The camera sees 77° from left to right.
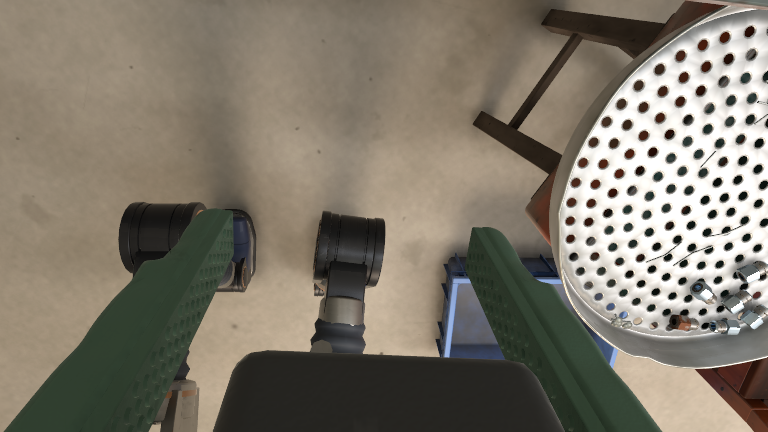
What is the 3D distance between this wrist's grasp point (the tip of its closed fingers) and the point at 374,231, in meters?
0.59

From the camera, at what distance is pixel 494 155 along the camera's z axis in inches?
45.26

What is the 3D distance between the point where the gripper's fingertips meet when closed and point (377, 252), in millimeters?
575

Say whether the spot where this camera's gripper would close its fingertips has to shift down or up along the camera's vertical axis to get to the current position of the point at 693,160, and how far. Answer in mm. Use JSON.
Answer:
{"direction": "up", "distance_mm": 72}

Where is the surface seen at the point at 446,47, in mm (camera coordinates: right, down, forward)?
(135, -365, 1048)

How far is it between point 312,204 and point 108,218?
483mm

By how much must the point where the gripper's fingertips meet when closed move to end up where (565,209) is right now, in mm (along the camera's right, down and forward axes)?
(225, -16, 404)

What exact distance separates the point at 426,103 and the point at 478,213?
12.06 inches

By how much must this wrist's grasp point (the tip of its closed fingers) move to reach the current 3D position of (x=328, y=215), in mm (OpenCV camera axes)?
(-77, -9, 593)

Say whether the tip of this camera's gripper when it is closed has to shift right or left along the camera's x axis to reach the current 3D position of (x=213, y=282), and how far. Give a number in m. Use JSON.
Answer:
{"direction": "left", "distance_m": 0.038}

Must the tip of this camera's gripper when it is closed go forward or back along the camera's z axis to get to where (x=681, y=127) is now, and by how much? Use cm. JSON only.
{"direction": "forward", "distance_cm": 37.3}

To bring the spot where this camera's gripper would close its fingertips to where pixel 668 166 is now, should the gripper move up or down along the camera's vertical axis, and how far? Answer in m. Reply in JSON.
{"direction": "up", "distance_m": 0.066}

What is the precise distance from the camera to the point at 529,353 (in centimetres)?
11.3

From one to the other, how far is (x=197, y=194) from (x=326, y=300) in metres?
0.58

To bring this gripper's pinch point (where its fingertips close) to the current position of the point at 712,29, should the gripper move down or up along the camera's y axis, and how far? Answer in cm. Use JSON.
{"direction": "up", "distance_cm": 20.2}

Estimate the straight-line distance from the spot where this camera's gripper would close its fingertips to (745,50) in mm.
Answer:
555

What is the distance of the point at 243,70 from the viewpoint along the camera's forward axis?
3.410 feet

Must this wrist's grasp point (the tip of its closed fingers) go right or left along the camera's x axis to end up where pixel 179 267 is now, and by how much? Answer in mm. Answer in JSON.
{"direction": "left", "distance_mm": 41}

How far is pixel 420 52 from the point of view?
3.439 ft

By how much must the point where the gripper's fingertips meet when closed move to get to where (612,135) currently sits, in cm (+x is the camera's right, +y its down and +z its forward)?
(26.6, -9.8, 37.2)
